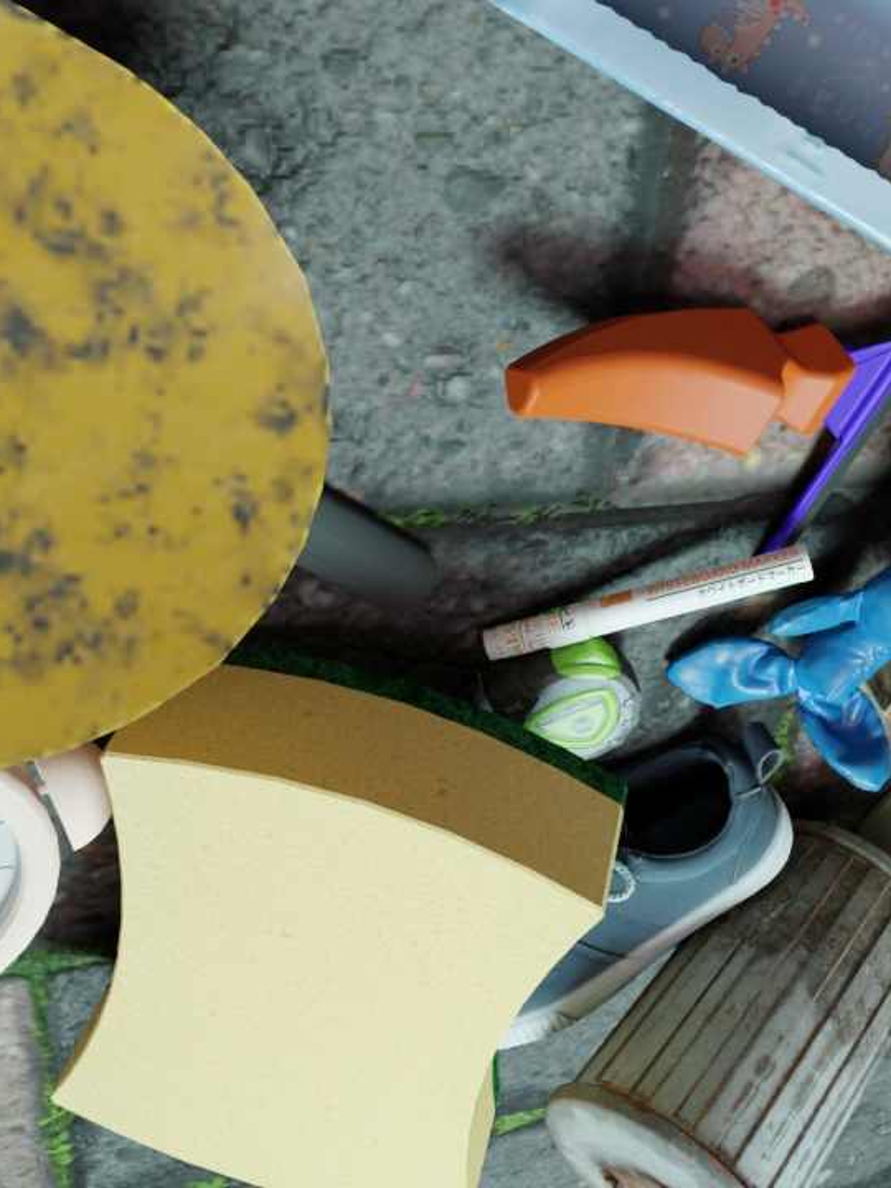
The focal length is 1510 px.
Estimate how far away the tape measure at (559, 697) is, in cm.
68.9
